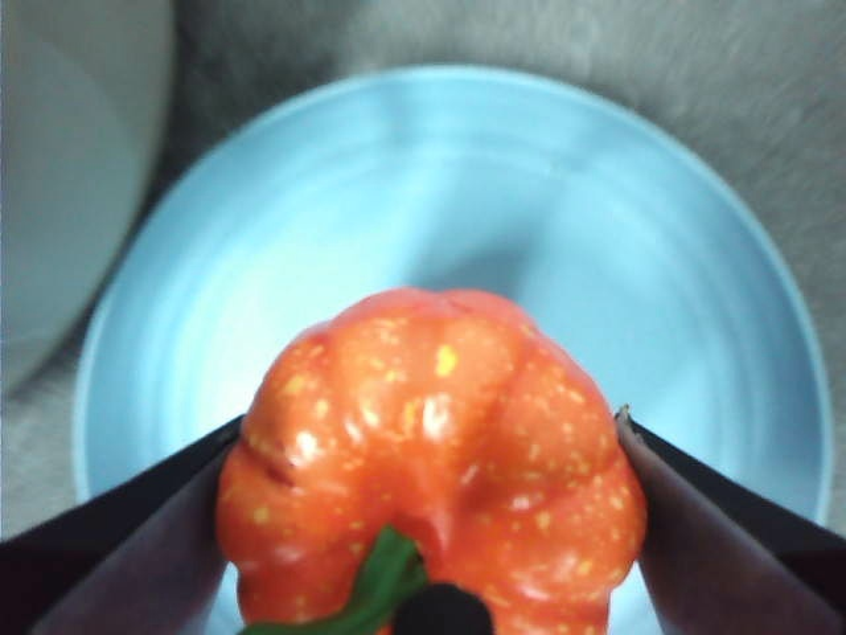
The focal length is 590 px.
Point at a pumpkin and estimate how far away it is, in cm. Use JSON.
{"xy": [430, 463], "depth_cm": 8.7}
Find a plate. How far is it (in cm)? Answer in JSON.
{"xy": [635, 238], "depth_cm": 17.6}
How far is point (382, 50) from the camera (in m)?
0.188
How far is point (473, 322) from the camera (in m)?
0.097
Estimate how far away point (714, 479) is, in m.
0.102
